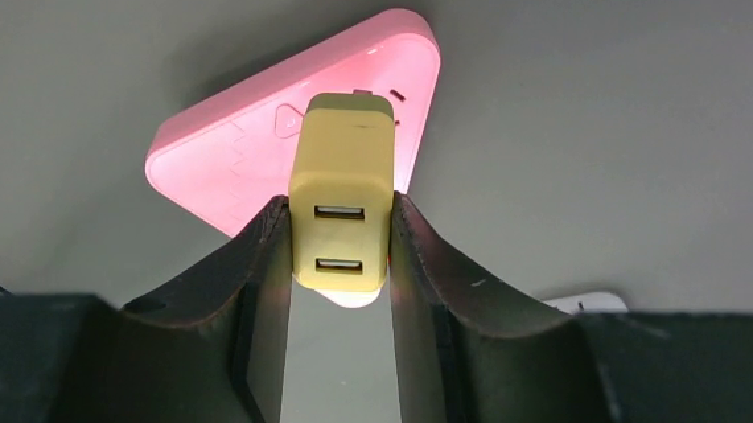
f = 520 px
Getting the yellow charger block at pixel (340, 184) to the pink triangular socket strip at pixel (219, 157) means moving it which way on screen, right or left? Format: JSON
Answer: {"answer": "left"}
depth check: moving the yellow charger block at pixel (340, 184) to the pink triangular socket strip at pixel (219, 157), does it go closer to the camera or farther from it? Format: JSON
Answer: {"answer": "farther"}
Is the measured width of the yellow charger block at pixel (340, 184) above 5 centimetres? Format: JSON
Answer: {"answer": false}
